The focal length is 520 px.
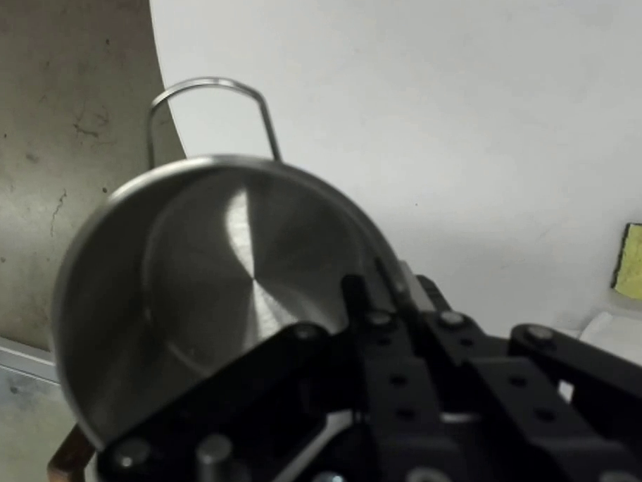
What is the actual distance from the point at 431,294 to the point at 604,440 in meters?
0.07

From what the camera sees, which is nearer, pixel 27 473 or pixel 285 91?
pixel 285 91

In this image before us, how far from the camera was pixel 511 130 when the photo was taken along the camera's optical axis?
44.4 cm

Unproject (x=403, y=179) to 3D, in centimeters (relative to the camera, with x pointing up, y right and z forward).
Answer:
(5.6, 7.3, 47.0)

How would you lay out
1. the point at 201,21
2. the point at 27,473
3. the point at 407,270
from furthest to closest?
the point at 27,473 > the point at 201,21 > the point at 407,270

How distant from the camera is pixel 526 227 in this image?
0.47m

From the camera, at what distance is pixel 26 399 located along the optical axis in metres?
1.49

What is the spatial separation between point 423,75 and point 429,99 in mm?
20

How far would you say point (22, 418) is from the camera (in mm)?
1518

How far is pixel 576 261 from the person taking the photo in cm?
47.8

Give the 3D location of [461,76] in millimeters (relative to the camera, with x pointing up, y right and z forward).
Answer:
(136, 115, 434)

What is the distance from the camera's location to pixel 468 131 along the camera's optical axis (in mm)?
449

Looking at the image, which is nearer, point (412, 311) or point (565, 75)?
point (412, 311)

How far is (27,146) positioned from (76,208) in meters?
0.19

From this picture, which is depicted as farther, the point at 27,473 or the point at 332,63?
the point at 27,473

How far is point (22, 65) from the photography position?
1.18m

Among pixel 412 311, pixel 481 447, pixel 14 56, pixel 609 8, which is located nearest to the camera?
pixel 481 447

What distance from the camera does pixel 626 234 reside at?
0.46 m

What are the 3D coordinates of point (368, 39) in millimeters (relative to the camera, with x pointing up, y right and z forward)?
(167, 39, 432)

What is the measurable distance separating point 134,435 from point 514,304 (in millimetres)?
465

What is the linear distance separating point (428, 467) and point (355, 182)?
41.1 centimetres

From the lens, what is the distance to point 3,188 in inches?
51.20

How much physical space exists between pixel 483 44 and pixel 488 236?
0.17 m
